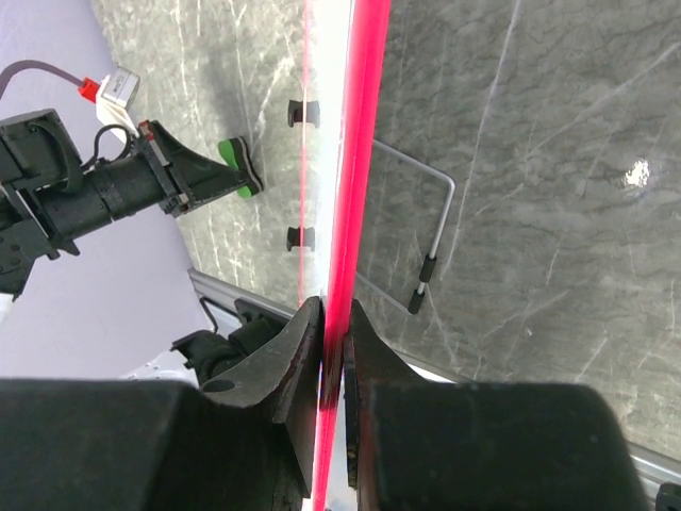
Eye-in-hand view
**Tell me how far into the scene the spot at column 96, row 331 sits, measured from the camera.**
766mm.

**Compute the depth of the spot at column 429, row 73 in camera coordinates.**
294mm.

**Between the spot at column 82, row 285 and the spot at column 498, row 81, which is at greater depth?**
The spot at column 82, row 285.

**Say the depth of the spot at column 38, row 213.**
377mm.

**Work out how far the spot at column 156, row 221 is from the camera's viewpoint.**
802mm.

